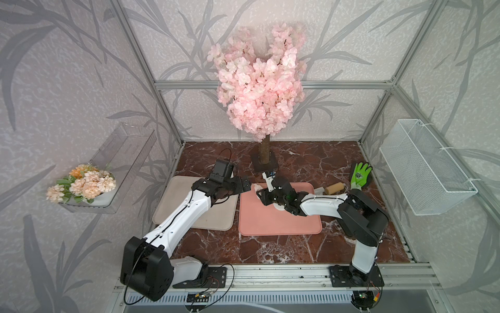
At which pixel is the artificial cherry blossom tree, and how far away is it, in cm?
(261, 107), 67.9 cm
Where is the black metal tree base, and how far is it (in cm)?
(272, 164), 111.0 cm
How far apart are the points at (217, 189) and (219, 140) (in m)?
0.71
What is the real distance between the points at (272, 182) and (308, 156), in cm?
48.3
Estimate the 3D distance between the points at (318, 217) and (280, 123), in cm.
47.6
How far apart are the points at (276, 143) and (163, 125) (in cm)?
67.3
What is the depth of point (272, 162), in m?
1.12
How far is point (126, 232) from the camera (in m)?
0.80
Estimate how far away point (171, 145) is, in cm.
119.5
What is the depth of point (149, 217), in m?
0.95
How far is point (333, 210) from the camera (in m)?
0.56
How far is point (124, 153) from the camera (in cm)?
74.7
